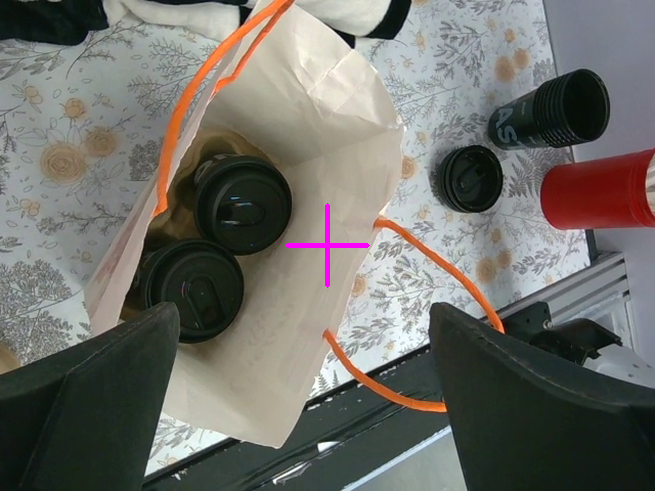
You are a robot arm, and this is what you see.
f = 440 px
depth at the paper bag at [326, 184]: 35.6cm.
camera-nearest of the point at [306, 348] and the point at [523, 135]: The point at [306, 348].
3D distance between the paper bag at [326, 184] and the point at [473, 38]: 44.1cm.
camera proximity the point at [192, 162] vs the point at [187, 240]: The point at [187, 240].
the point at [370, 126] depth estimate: 29.4cm.
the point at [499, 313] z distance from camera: 67.7cm.
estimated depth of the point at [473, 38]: 64.8cm.
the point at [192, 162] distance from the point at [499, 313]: 50.1cm.
